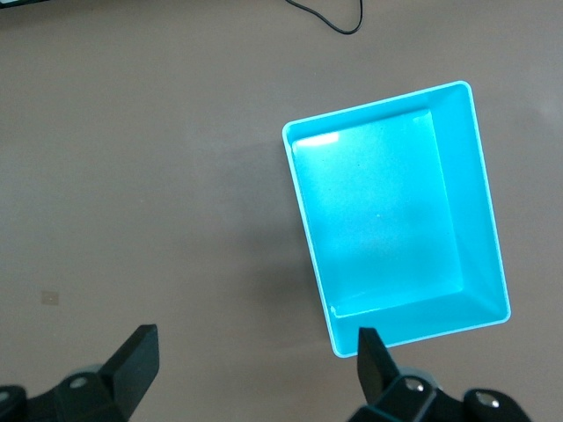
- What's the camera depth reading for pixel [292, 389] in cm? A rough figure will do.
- 57 centimeters
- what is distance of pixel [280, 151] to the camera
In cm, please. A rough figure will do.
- 53 centimeters
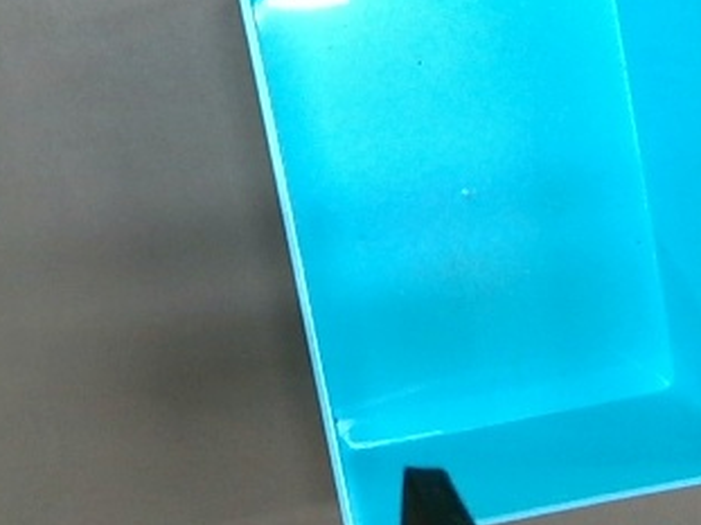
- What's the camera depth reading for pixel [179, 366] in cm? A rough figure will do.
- 55 centimeters
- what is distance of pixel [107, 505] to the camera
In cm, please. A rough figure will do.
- 56 centimeters
